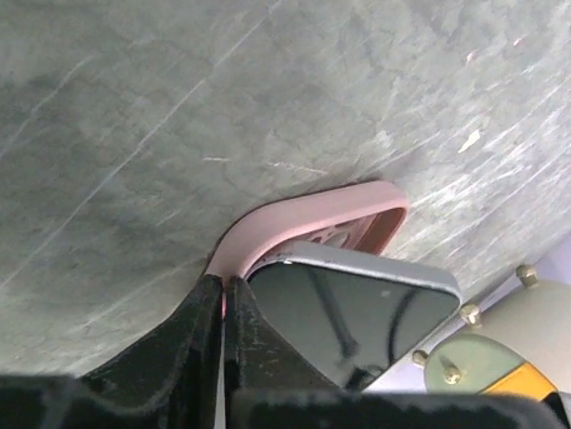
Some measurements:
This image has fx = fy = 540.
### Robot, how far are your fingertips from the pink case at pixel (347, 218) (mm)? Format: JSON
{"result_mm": 44}

